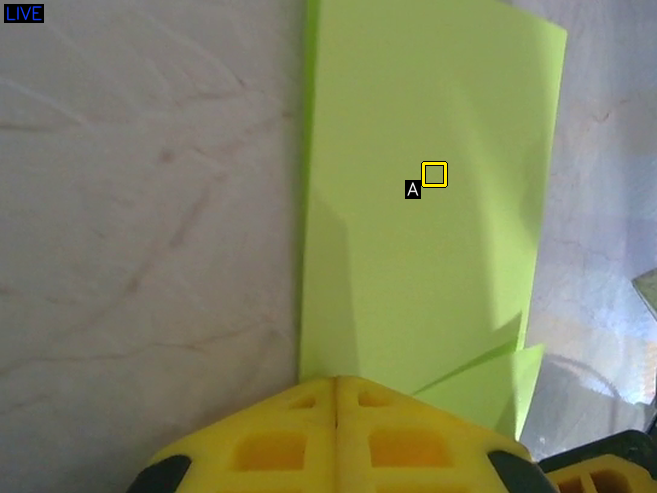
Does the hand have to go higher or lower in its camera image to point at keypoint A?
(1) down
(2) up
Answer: 2
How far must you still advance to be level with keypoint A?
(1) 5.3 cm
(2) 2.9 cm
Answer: 2
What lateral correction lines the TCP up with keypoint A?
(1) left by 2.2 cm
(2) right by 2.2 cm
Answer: 2
